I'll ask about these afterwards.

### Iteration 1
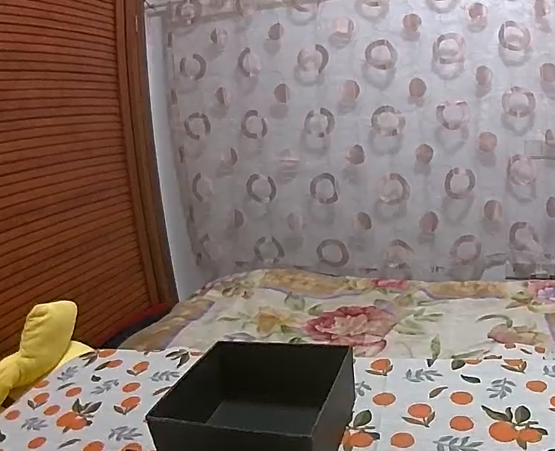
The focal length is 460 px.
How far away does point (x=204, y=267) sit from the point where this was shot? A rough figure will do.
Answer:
approx. 2.5 m

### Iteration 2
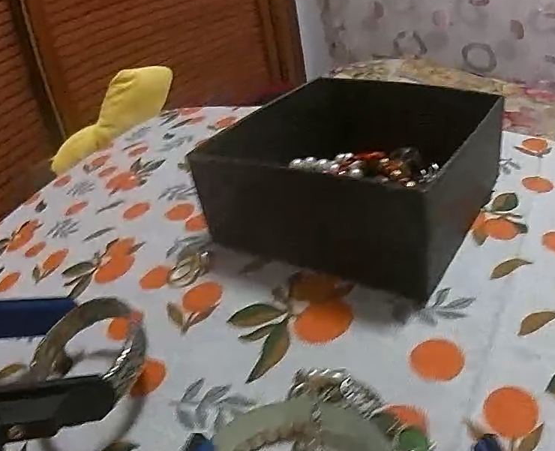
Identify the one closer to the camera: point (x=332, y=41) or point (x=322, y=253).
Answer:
point (x=322, y=253)
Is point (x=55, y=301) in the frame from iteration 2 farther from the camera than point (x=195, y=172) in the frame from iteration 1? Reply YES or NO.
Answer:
NO
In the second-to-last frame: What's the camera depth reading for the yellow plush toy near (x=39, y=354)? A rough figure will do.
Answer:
approx. 0.7 m

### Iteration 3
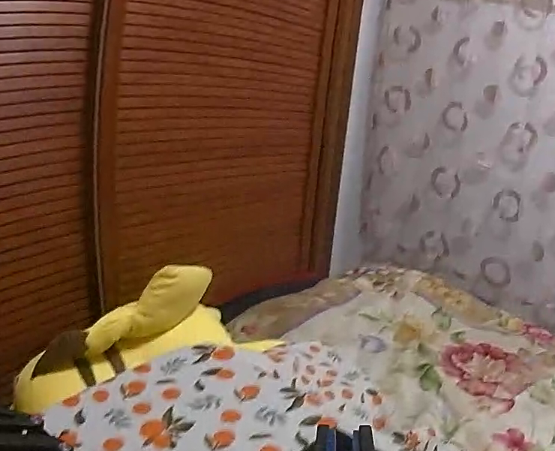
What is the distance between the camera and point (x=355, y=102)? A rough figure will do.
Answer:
approx. 2.3 m
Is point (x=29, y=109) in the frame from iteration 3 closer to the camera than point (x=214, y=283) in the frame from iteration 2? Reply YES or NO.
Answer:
NO
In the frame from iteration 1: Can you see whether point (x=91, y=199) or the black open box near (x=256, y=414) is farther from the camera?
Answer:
point (x=91, y=199)
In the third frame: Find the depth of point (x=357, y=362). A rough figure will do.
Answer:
approx. 1.0 m
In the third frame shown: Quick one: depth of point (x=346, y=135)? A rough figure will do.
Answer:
approx. 2.2 m
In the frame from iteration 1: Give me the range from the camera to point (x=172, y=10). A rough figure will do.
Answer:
approx. 2.3 m
